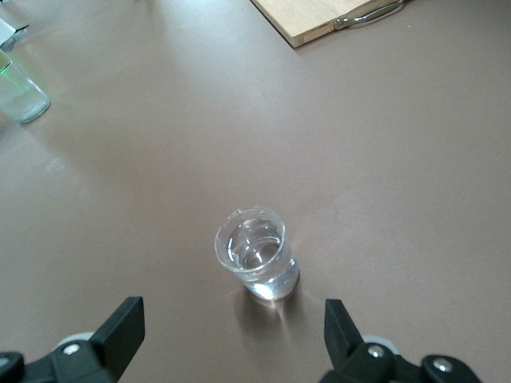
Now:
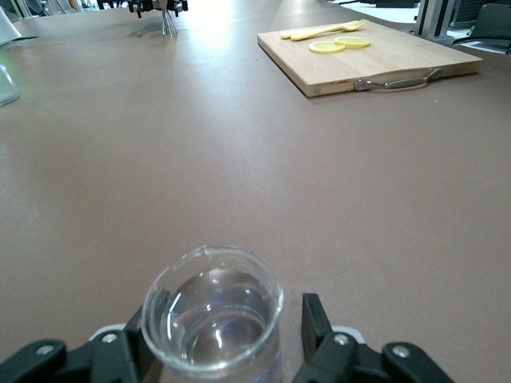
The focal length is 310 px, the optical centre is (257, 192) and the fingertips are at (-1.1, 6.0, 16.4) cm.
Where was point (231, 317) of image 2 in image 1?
[263, 244]
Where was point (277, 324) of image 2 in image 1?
[286, 241]
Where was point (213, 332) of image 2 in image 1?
[255, 254]
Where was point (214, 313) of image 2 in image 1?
[253, 244]
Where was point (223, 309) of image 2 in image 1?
[257, 240]
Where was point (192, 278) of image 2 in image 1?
[235, 228]
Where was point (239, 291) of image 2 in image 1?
[262, 229]
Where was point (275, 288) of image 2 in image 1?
[281, 224]
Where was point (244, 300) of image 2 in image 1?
[267, 233]
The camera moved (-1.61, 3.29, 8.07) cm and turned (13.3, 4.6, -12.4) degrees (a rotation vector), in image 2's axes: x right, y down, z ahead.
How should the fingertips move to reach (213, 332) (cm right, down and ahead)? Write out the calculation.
Same point in image 1: (255, 254)
Lens distortion: small
Corrected for the turn = (255, 254) rotated by (-13.3, -4.6, 12.4) degrees = (206, 329)
Shift in x = 206 - 213 = -7 px, too small to triangulate
Depth ≈ 14.5 cm
Right of the camera = (x - centre x) × depth / focal length = (213 - 257) × 14.5 / 310 = -2.1 cm
Down from the camera = (y - centre y) × depth / focal length = (332 - 192) × 14.5 / 310 = 6.5 cm
Offset = (right, down, depth) - fingertips = (-2.1, 6.5, 14.5) - (-1.1, 6.0, 16.4) = (-1.0, 0.5, -1.9) cm
Is that point where the fingertips would close? yes
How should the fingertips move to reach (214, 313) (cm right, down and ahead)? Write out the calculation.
Same point in image 1: (253, 244)
Lens distortion: small
Corrected for the turn = (253, 244) rotated by (-13.3, -4.6, 12.4) degrees = (207, 317)
Shift in x = 207 - 214 = -7 px, too small to triangulate
Depth ≈ 14.8 cm
Right of the camera = (x - centre x) × depth / focal length = (214 - 257) × 14.8 / 310 = -2.1 cm
Down from the camera = (y - centre y) × depth / focal length = (313 - 192) × 14.8 / 310 = 5.8 cm
Offset = (right, down, depth) - fingertips = (-2.1, 5.8, 14.8) - (-1.1, 6.0, 16.4) = (-1.0, -0.2, -1.6) cm
Is that point where the fingertips would close? yes
